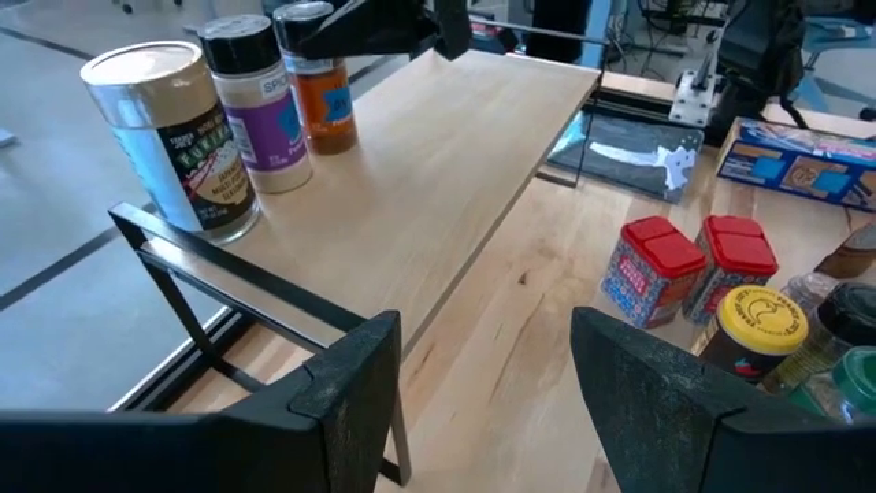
If I widen the canvas only on the side where the flat tan lid @ (x=147, y=85) lies relative to the gripper, do I extend the left or right edge? left
Assuming grippers parked at each side edge of the image and the closer one picks things up, will the left gripper pick up the flat tan lid @ (x=147, y=85)? yes
